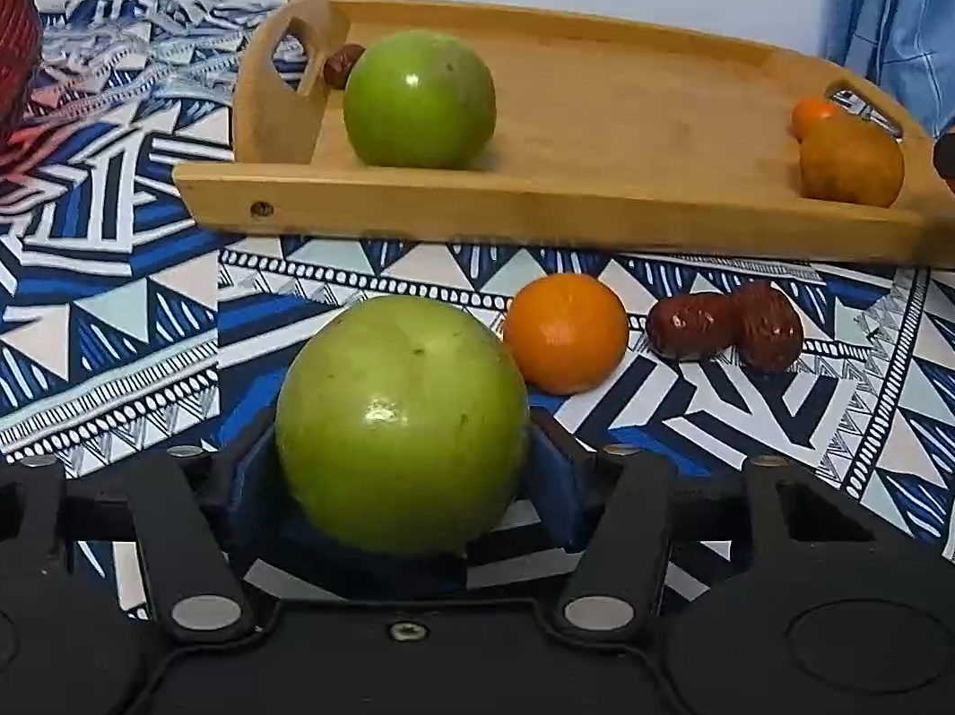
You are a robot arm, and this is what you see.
So how far away from us is the wooden tray in this picture?
305 mm
will need to grip the green apple near (402, 414), how wide is it
47 mm
Depth of the green apple near (402, 414) from the viewer?
113 mm
I want to know how far the wooden tray near (631, 135) is from the green apple near (402, 414).
236 mm
